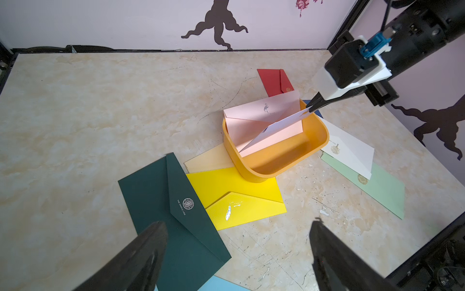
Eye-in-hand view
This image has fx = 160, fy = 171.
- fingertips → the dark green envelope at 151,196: 26.4 centimetres
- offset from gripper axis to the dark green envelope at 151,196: left: 15.5 centimetres, then down: 13.7 centimetres
